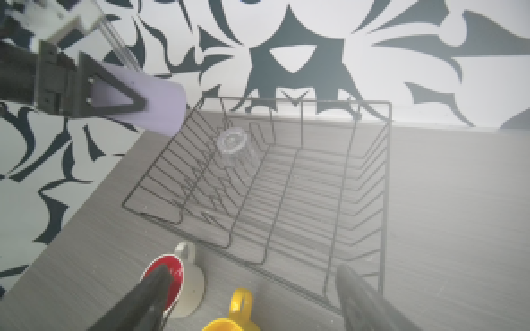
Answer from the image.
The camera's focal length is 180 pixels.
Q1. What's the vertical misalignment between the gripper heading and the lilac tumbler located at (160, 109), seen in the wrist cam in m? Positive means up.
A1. +0.034

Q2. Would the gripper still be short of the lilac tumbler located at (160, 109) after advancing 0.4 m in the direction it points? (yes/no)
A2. No

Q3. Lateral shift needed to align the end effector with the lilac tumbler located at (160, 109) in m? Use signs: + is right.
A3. -0.140

